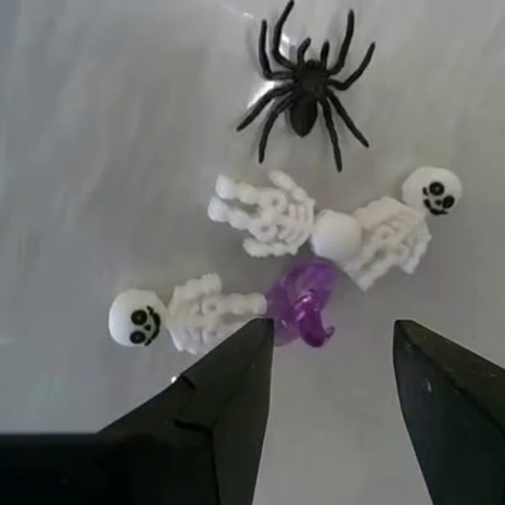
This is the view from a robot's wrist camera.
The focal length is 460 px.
Query: In a left-right flipped copy of this picture, which side would the white skeleton at [186, 314] be on relative to the black spider at [304, 86], right or left?
Result: right
Query: Suppose a light puff of air blows the white skeleton at [186, 314] slightly toward the camera's left. Do the white skeleton at [186, 314] and the black spider at [304, 86] end up further apart or closer together?
Result: further apart
